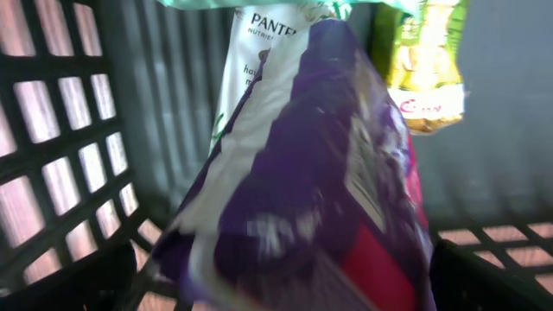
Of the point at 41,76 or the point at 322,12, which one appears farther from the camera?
the point at 322,12

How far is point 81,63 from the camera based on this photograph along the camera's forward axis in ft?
0.478

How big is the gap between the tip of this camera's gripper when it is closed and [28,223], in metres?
0.105

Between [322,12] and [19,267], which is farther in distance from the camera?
[322,12]

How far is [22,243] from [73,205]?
0.093 feet

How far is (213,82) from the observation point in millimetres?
188

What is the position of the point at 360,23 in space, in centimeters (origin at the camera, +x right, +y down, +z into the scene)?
(5.2, -8.3, 17.5)

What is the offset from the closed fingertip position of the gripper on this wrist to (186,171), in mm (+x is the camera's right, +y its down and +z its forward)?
(-66, -23, 112)

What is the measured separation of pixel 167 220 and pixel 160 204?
0.014 meters

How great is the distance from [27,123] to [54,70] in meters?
0.029

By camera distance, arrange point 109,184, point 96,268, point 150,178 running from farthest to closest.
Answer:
point 150,178
point 109,184
point 96,268

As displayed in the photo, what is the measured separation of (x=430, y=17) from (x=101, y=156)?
0.193 metres

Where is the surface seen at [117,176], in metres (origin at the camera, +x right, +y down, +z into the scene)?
(-0.100, 0.013, 0.174)

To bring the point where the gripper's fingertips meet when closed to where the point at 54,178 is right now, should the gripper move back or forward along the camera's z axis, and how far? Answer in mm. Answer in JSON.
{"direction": "forward", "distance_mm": 33}

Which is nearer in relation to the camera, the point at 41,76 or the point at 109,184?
the point at 41,76

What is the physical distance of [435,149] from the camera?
0.703 feet

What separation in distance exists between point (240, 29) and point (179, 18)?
0.149 feet

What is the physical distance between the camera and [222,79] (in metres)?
0.187

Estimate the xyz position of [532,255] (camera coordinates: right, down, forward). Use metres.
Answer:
(0.172, 0.067, 0.187)

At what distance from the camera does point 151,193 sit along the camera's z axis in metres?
0.204

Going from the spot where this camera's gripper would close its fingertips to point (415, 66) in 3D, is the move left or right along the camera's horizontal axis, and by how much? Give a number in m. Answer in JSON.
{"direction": "right", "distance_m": 0.076}

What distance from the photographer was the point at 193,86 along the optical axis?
188 millimetres

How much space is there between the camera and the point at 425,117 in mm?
160

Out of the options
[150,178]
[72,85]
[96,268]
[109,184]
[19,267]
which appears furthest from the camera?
[150,178]

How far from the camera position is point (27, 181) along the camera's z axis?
0.380 ft

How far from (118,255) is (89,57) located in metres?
0.119

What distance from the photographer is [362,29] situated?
176 mm
